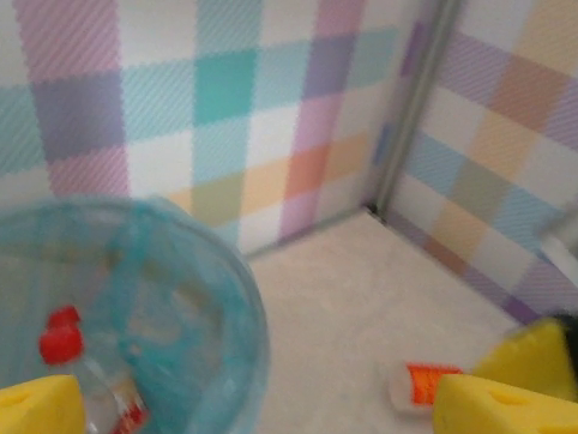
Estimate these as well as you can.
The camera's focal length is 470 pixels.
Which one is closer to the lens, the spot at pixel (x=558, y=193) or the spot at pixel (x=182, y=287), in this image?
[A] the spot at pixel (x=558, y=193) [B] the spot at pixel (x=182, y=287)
[B]
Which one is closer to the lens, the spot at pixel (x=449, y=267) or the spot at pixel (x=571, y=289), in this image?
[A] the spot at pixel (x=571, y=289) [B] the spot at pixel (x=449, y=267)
[A]
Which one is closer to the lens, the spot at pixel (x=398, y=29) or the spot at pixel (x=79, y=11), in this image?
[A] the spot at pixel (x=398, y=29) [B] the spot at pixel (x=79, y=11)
[B]
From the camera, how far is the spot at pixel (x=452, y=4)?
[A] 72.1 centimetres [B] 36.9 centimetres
[A]
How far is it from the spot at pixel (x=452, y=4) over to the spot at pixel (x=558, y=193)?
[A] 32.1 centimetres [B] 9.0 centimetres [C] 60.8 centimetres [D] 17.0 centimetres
[A]
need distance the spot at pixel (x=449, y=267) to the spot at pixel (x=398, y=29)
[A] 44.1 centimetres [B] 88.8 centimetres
[A]
